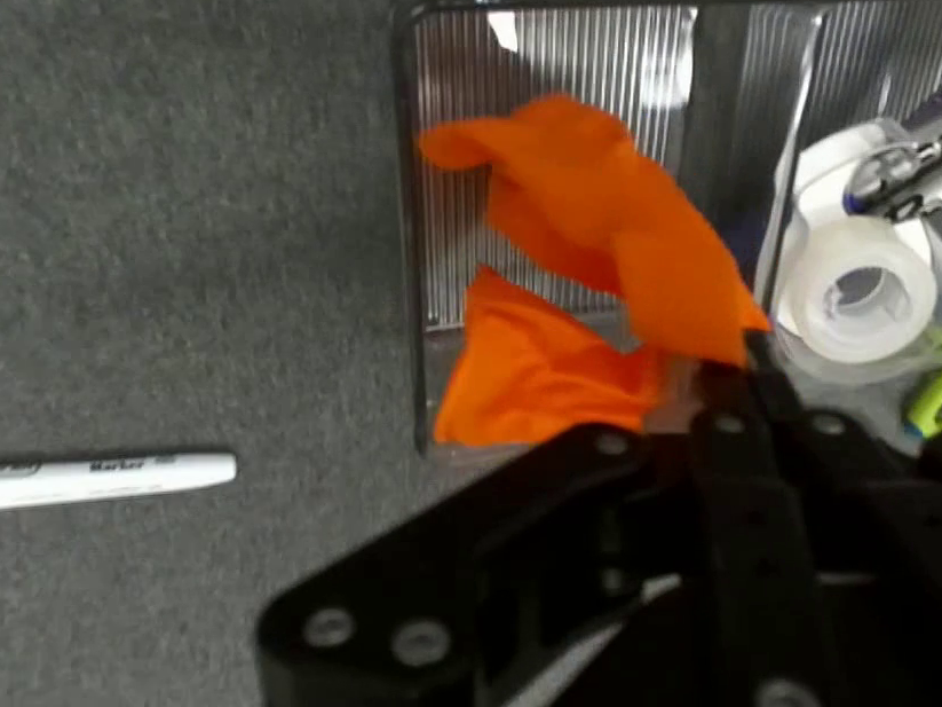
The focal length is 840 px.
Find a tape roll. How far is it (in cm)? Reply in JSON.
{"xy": [855, 327], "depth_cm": 27.1}
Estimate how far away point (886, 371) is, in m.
0.285
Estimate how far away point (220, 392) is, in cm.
26.8
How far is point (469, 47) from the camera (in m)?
0.236
